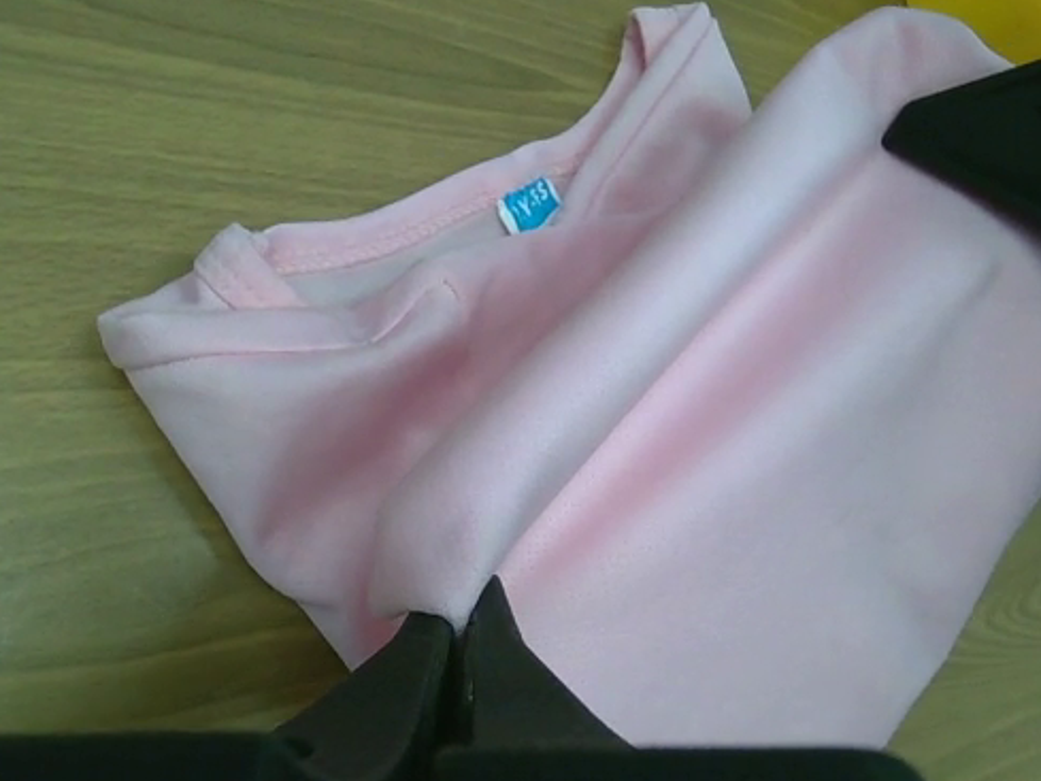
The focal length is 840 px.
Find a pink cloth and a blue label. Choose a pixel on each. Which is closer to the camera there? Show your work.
Pink cloth: pixel (744, 416), depth ≈ 17.5 cm
Blue label: pixel (526, 209), depth ≈ 24.4 cm
Depths: 17.5 < 24.4
Answer: pink cloth
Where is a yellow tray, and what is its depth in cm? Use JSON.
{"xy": [1018, 11], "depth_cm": 34.4}
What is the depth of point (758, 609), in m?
0.179
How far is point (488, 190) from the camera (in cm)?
24.3
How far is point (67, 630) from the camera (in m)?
0.175
